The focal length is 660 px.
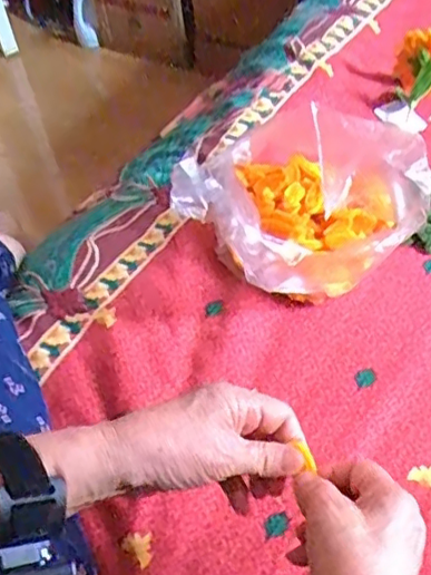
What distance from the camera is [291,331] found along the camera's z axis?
605 millimetres

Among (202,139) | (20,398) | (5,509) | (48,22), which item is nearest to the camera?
(5,509)

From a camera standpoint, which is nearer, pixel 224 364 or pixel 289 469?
pixel 289 469

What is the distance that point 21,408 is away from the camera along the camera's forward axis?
0.54 m

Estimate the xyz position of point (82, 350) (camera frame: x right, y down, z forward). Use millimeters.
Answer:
(-121, 58, 604)

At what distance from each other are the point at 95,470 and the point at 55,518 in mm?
33

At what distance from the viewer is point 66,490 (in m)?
0.35

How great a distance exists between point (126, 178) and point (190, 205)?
30.2 cm

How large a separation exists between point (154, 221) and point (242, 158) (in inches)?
4.74

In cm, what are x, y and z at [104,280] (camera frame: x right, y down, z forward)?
(-11.0, -0.7, 65.8)

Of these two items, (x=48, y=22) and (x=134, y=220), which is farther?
(x=48, y=22)

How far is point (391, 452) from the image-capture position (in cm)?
51.1

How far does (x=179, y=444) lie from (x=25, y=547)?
0.327ft

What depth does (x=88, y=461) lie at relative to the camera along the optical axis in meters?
0.35

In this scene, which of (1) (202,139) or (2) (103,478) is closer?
(2) (103,478)

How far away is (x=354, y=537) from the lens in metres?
0.32

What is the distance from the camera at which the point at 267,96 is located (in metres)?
0.79

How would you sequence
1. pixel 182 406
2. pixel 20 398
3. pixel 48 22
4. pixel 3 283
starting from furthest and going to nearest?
1. pixel 48 22
2. pixel 3 283
3. pixel 20 398
4. pixel 182 406

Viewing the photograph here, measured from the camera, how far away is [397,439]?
0.52 meters

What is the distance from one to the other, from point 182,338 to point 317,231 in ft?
0.56

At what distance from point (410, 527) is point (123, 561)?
0.23 m

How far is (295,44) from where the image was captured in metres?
0.84

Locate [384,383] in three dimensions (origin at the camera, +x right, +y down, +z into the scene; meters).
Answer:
(0.146, 0.083, 0.555)
